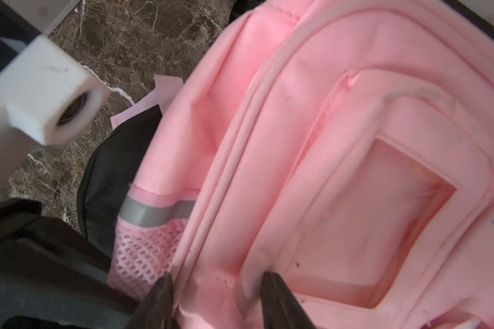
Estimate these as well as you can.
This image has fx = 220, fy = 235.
in-plane offset from the tool axis to the pink backpack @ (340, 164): 1.7 in right and 1.9 in up
the pink backpack ahead of fingertips along the approach axis: 0.4 in
